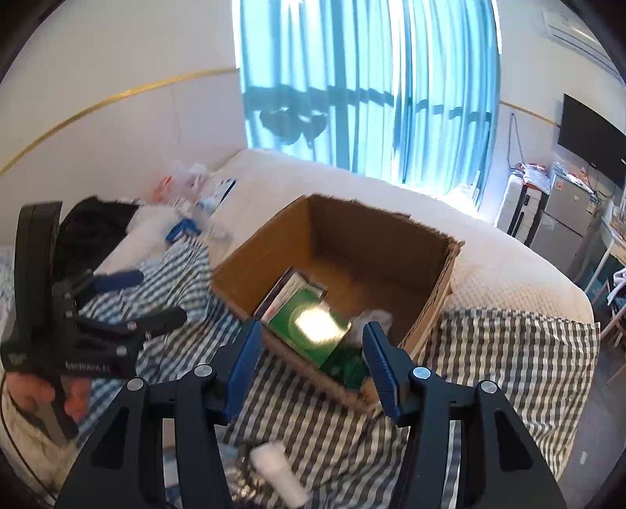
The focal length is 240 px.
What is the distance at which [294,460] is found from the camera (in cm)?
22.8

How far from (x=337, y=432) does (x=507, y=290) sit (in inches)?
13.01

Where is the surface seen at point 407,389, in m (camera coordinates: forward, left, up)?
(0.069, -0.033, -0.044)

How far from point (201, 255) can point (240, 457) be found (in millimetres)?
410

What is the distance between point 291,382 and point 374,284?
21.1 centimetres

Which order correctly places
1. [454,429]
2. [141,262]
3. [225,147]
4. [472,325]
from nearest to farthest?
[454,429] → [472,325] → [141,262] → [225,147]

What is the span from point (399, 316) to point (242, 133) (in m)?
1.01

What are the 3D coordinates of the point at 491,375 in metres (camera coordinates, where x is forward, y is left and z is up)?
(0.237, -0.251, -0.160)

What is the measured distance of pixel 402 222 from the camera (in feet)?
0.99

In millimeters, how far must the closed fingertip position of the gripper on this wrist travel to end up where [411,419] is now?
77

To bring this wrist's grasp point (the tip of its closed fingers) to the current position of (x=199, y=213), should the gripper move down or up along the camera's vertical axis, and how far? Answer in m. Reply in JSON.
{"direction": "up", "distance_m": 0.163}

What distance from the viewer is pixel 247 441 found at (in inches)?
9.65

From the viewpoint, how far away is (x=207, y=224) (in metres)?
0.56

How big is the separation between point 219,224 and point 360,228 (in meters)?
0.36

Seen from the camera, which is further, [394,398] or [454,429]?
[454,429]

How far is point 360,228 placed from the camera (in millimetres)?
368

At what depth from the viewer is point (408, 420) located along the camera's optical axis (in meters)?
0.06

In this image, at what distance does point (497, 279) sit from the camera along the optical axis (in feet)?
1.03

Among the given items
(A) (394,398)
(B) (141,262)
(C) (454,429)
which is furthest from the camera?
(B) (141,262)

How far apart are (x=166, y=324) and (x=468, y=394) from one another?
193 millimetres

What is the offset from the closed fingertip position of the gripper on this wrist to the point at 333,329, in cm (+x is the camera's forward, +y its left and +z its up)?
(15.9, -2.7, -4.7)

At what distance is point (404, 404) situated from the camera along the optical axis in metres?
0.06

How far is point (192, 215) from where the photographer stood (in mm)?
580

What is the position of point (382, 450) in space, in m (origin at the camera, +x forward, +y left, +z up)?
(0.220, -0.088, -0.234)

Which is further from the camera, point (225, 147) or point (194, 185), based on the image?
point (225, 147)

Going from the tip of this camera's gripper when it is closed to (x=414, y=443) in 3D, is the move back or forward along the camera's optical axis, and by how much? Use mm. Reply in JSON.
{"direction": "back", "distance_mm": 84}

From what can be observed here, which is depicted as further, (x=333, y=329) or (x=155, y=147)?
(x=155, y=147)
